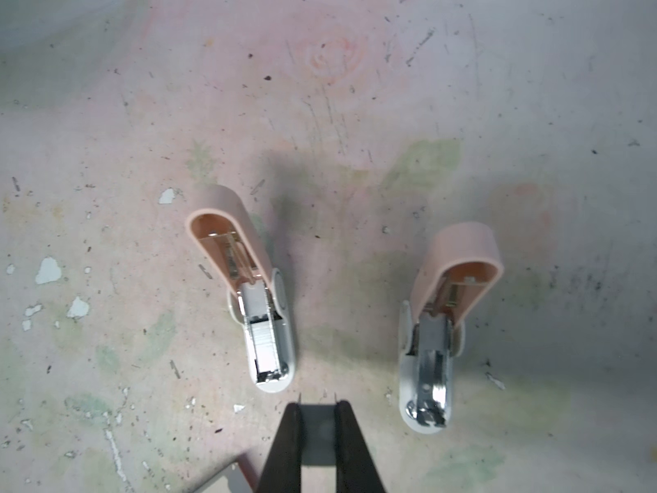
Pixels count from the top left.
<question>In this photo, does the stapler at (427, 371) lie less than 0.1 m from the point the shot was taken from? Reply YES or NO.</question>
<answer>NO</answer>
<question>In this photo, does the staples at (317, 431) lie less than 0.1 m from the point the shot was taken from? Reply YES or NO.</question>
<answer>YES</answer>
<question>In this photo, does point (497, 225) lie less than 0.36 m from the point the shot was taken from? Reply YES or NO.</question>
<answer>YES</answer>
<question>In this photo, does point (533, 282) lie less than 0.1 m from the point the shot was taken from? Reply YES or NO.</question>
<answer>NO</answer>
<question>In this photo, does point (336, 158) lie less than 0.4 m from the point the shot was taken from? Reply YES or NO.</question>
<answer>YES</answer>
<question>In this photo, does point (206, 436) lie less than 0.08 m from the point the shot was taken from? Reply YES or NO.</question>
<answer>NO</answer>
